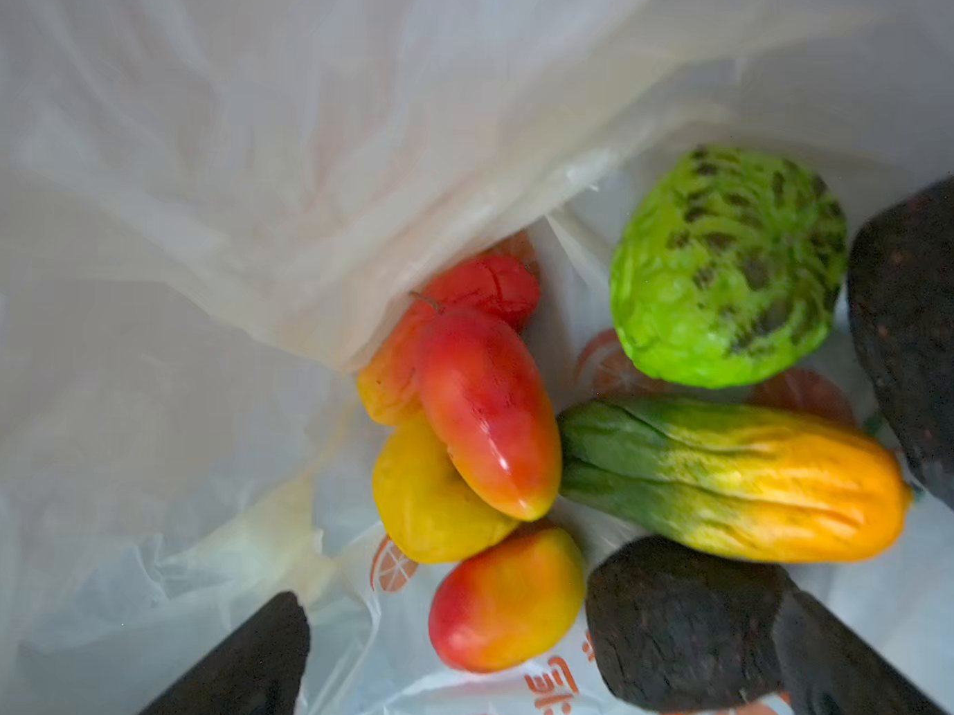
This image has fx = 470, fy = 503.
the 3d offset from hand to the dark avocado at 683,623 in hand frame
Give it in centimeters.
5 right; 6 down; 4 forward

How far do I need to slide sideways to line up with the fruits at 617,452? Give it in centimeters.
3 right

find the forward offset of the fruits at 617,452 from the fingertips along the tool axis
Give it in centimeters.
8

